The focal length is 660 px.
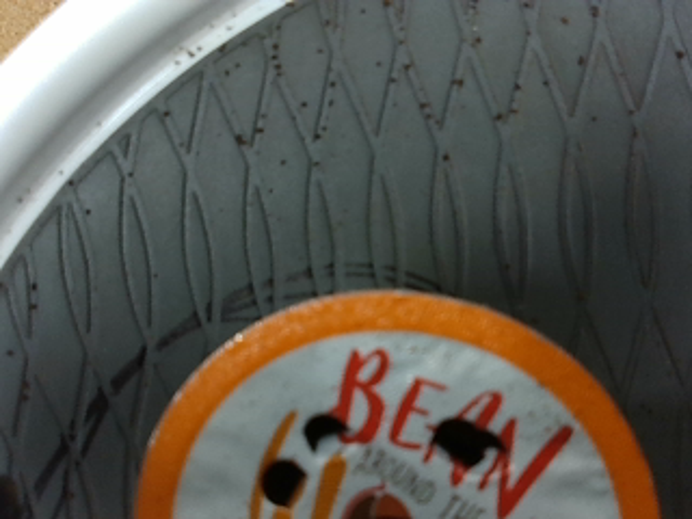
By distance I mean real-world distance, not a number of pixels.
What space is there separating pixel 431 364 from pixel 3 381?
81mm

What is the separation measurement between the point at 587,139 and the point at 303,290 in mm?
50

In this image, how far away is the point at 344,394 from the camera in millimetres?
66

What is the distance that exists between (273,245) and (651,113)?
0.06 meters

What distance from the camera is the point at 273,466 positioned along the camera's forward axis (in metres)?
0.07

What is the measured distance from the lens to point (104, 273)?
0.11 m

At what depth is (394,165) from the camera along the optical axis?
104 millimetres

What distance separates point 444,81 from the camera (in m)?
0.10

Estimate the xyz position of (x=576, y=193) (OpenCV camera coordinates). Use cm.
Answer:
(3.4, -1.0, 10.3)

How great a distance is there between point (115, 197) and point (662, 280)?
87mm

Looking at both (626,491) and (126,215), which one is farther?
(126,215)

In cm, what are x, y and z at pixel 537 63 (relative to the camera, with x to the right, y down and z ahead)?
(2.7, -3.0, 10.1)

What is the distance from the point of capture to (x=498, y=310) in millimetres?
105

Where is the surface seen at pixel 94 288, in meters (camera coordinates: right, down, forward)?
(-0.043, 0.005, 0.109)

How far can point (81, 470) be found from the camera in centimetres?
11.2

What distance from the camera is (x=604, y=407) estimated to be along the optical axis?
6.3cm

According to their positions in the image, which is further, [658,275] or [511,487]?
[658,275]

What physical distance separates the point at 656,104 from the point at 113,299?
91 millimetres

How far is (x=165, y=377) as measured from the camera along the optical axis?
0.11 meters
